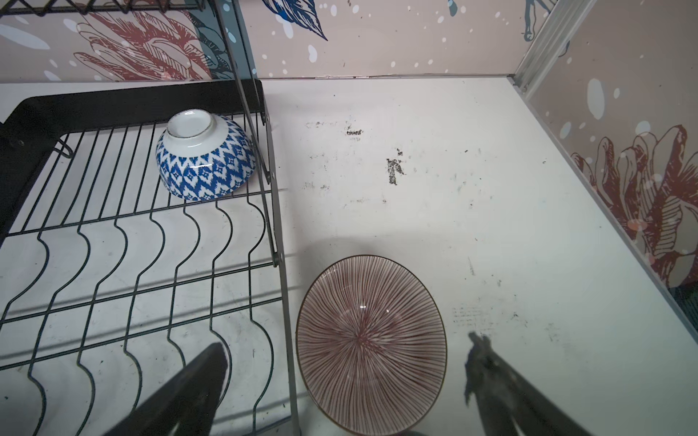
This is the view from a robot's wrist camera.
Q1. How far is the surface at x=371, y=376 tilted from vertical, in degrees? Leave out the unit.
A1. 68

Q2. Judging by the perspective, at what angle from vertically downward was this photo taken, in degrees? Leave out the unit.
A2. 32

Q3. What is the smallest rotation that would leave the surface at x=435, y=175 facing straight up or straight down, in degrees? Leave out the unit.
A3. 0

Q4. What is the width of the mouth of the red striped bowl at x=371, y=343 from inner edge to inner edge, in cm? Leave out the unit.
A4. 10.5

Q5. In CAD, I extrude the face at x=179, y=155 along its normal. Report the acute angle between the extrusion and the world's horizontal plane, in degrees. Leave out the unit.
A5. 58

